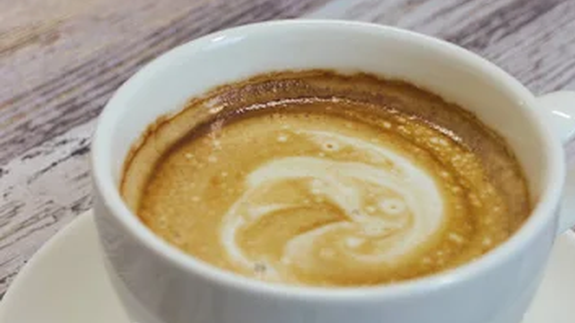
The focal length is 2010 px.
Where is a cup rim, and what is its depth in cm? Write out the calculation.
Location: (300, 289)
Endpoints: (92, 162), (561, 185)
Size in the image = √((561 - 92)² + (185 - 162)²) = 470 px
Real size ≈ 9.7 cm
Depth = focal length × real size / size in the image = 2010 × 9.7 / 470 = 41.5 cm
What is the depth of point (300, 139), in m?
0.479
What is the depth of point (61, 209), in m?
0.526
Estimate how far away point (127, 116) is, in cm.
45.2
